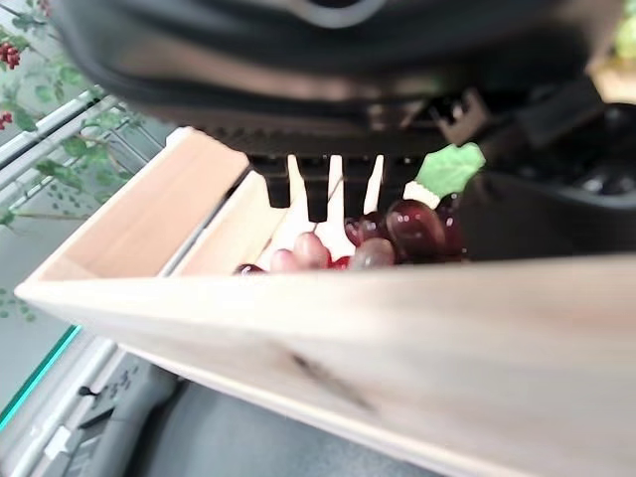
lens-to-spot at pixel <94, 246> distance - 23.5 cm.
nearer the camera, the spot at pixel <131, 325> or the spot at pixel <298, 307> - The spot at pixel <298, 307>.
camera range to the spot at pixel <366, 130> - 6.7 cm.
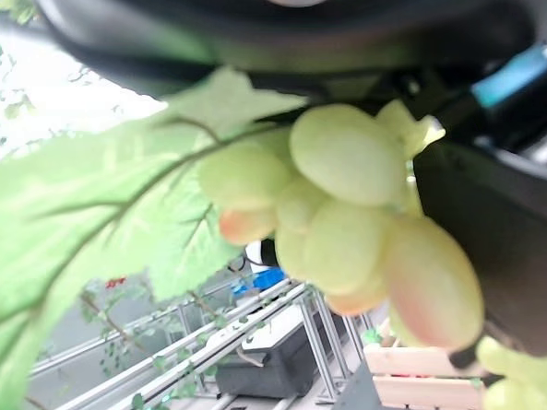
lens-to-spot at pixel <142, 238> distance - 8.1 cm.
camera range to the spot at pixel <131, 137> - 6.7 cm.
